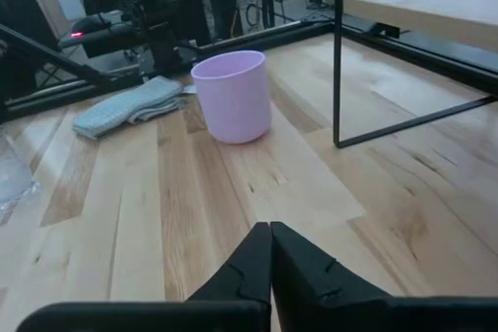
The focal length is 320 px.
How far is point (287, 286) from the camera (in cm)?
7.9
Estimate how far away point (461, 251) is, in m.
0.221
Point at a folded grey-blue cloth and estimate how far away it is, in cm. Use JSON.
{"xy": [130, 105], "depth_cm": 51.2}
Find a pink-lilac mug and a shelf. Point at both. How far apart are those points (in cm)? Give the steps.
Pink-lilac mug: at (231, 95), depth: about 34.3 cm
Shelf: at (454, 18), depth: about 14.7 cm
Difference in the image plane: about 10.7 cm
Depth difference = 34.3 - 14.7 = 19.6 cm
Total distance = sqrt(difference in the image plane^2 + depth difference^2) = sqrt(10.7^2 + 19.6^2) = 22.3 cm
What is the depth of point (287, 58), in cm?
61.8
